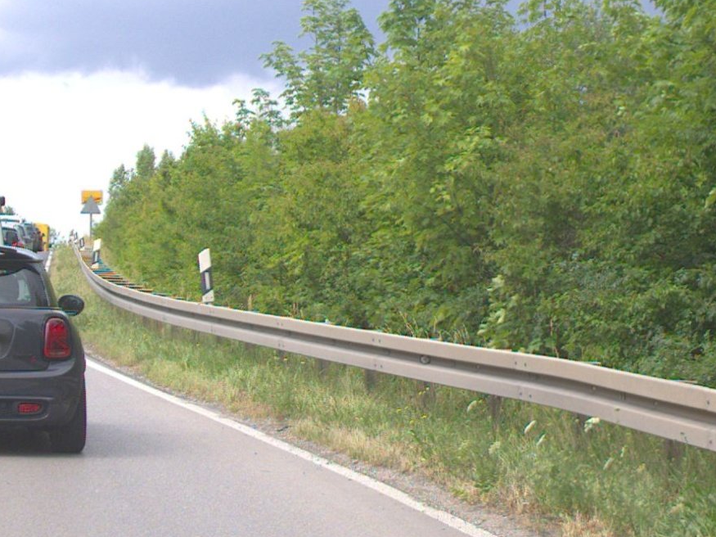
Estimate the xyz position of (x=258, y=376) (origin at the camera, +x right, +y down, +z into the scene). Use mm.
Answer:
(-928, 1005, 26105)

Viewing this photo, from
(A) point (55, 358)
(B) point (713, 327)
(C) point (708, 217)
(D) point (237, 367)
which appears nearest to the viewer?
(A) point (55, 358)

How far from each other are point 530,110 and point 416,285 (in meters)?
3.60

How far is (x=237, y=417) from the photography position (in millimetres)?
23147

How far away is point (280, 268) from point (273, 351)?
6.45 m

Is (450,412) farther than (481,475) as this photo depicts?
Yes

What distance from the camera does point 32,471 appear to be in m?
17.6

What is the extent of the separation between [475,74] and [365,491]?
10134 mm

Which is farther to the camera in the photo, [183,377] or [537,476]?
[183,377]

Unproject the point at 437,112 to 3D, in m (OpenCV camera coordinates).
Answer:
(0.77, -1.51, 27.45)

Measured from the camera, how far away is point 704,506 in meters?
14.6

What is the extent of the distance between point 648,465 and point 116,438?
276 inches

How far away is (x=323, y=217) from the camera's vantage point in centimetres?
3462

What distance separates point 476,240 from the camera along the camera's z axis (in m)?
26.6

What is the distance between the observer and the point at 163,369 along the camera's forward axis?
1189 inches

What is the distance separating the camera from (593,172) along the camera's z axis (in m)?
24.4

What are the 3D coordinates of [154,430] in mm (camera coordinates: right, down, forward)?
(-1547, 1228, 21289)

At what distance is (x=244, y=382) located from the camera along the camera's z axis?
2598 cm

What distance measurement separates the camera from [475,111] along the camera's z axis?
86.4 ft

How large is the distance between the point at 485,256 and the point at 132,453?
760 cm

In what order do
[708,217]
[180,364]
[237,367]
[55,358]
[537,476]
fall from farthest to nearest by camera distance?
[180,364] → [237,367] → [708,217] → [55,358] → [537,476]

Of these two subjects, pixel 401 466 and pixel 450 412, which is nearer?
pixel 401 466

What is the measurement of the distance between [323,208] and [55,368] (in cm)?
1636
